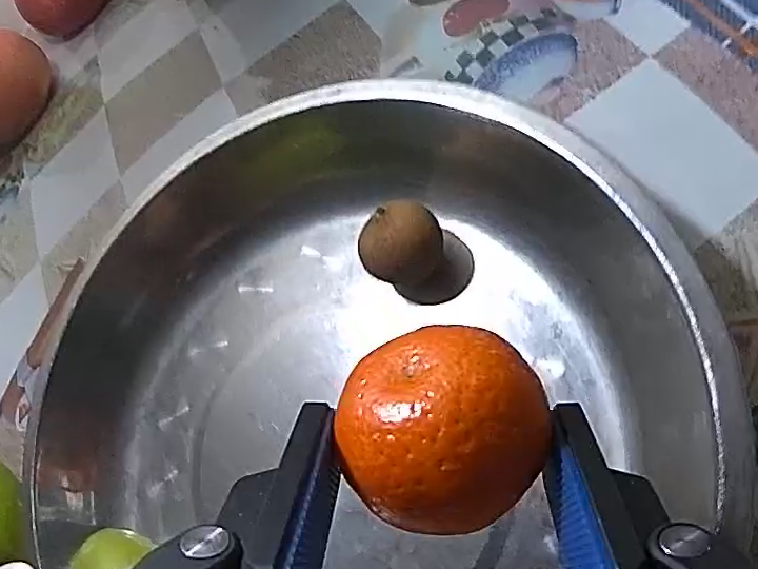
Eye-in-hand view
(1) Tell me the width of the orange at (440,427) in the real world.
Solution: About 3.7 cm
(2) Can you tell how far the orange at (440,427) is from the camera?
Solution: About 10.3 cm
